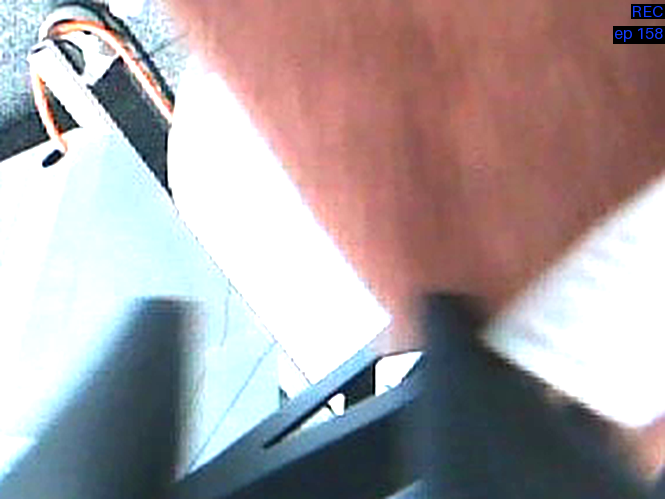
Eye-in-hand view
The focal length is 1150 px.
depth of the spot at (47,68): 103.7 cm
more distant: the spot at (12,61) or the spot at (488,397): The spot at (12,61)
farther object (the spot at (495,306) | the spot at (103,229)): The spot at (103,229)
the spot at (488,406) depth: 9.6 cm
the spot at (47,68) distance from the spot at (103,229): 16.2 cm
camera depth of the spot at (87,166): 105.0 cm
